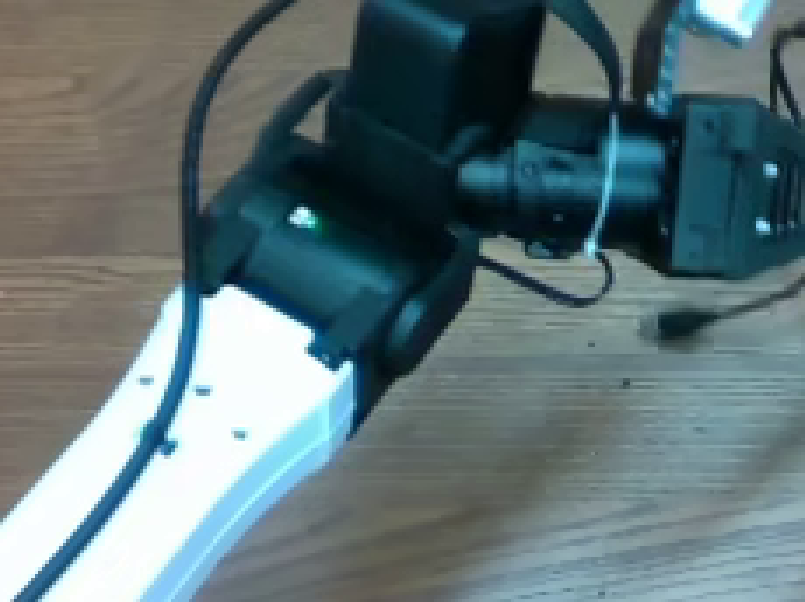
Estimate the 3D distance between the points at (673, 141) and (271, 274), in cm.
15.4
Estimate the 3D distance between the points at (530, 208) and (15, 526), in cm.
21.3
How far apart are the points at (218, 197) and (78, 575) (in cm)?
14.9
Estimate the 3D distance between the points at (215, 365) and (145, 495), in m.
0.048
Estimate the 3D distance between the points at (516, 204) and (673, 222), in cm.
5.8
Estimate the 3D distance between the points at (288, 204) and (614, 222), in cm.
12.3
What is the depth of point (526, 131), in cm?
57.3
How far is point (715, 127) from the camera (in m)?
0.556
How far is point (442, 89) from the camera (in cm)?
50.6
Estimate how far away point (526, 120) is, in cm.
57.5
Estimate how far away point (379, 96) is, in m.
0.522
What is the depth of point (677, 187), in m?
0.560
